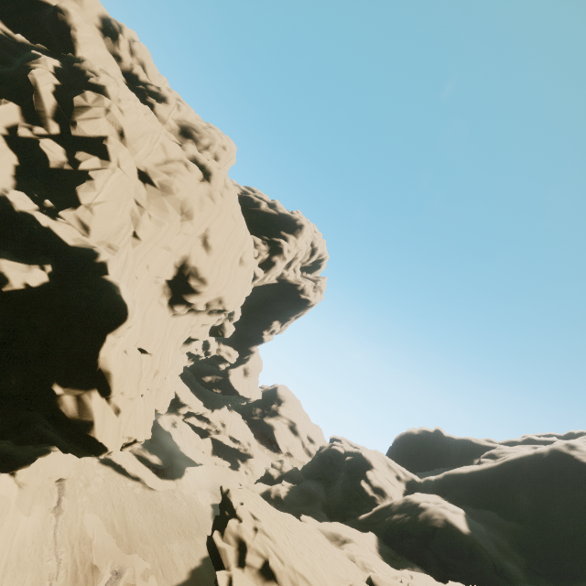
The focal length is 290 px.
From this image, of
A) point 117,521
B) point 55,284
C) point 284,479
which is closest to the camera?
point 55,284

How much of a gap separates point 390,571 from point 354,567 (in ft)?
9.43

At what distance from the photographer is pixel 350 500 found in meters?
42.5

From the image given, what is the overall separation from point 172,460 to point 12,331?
40.7m

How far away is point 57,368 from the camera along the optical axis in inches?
428

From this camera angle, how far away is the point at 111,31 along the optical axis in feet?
106

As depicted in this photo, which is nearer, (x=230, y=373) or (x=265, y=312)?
(x=265, y=312)

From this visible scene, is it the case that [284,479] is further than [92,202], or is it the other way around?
[284,479]

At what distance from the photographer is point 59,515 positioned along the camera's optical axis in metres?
27.7

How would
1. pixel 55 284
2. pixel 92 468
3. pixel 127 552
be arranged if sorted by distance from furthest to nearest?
pixel 92 468 → pixel 127 552 → pixel 55 284

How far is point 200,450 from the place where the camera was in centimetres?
4572

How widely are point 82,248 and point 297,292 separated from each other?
43349 millimetres

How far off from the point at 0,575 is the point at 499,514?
50.6 m

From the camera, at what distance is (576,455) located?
123 feet

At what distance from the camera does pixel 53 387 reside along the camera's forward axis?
34.1 ft

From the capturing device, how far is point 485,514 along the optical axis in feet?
116

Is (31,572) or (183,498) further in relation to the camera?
(183,498)

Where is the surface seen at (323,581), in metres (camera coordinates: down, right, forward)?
(14.40, 1.53, 14.61)

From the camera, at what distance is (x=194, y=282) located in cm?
2277

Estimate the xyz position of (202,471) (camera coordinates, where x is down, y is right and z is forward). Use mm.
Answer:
(30771, -15583, 50625)

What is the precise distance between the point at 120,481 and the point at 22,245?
116ft

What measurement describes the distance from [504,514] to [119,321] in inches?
1966

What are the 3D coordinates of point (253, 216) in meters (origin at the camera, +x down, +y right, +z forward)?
(-11.90, -6.20, 45.59)
